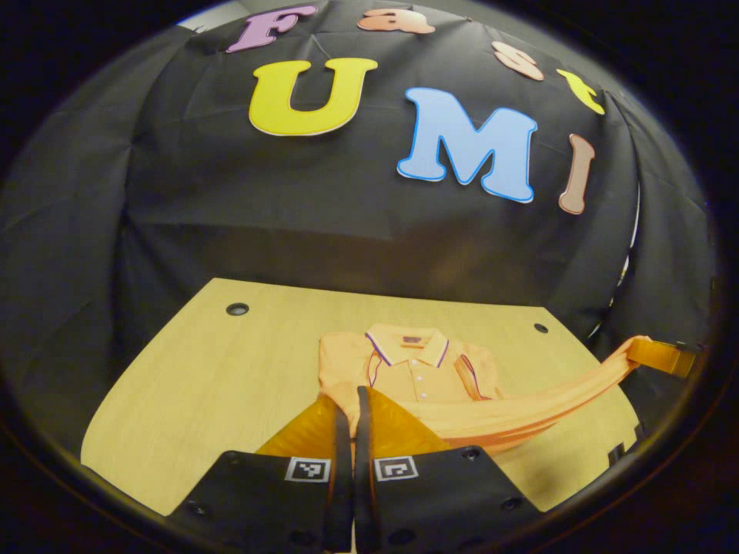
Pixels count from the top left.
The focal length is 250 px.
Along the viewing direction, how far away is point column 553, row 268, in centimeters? 68.5cm
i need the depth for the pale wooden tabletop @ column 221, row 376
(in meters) 0.354m
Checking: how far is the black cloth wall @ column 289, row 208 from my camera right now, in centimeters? 58.7cm
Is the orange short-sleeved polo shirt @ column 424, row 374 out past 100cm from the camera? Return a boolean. False
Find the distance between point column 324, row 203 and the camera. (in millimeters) 590mm
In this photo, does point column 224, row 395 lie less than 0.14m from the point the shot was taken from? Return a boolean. False
